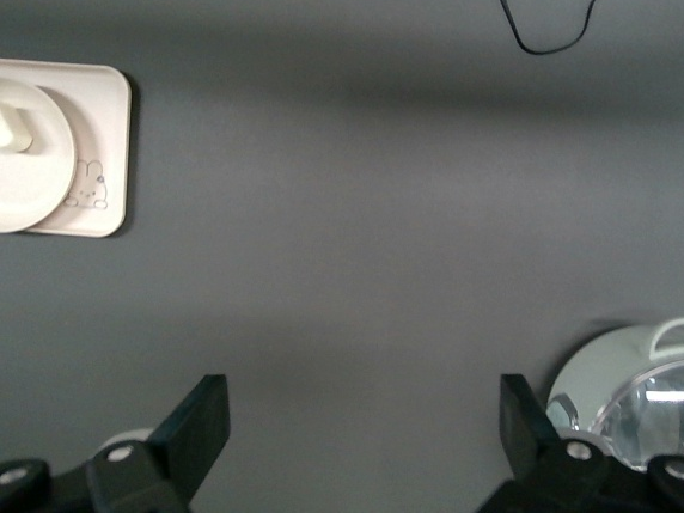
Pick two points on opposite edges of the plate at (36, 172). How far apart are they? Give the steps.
Physical size ≈ 17.7 cm
Opposite edges: (38, 87), (38, 221)
Size in the image = 221 - 87 = 134 px
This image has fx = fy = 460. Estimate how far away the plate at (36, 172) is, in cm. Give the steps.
Depth = focal length * physical size / size in the image = 460 * 17.7 / 134 = 60.8 cm
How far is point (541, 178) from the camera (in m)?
0.584
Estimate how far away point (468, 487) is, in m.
0.610
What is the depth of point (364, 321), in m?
0.604
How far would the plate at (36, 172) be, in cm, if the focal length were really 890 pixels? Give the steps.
Depth = focal length * physical size / size in the image = 890 * 17.7 / 134 = 117.6 cm
